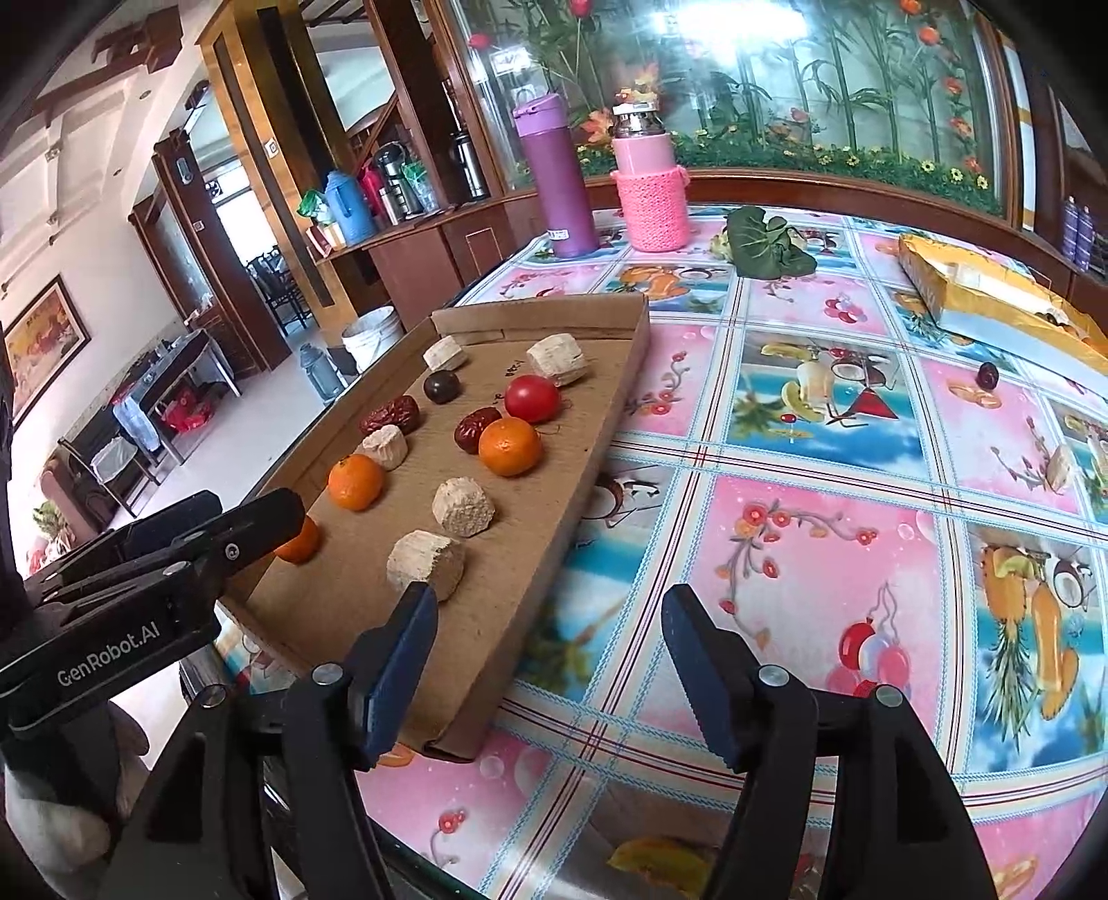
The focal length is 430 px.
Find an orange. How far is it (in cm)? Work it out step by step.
Position in the image: (510, 448)
Endpoints: (488, 425), (531, 468)
Apparent size = √((531 − 488)² + (468 − 425)²) = 61 px
Real size ≈ 3.3 cm
Distance = focal length × real size ÷ apparent size = 430 × 3.3 ÷ 61 = 23.3 cm
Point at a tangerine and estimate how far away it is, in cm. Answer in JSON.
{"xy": [302, 554], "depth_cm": 22.7}
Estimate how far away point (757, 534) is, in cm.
17.5
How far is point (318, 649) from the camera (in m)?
0.185
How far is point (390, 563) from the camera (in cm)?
17.9
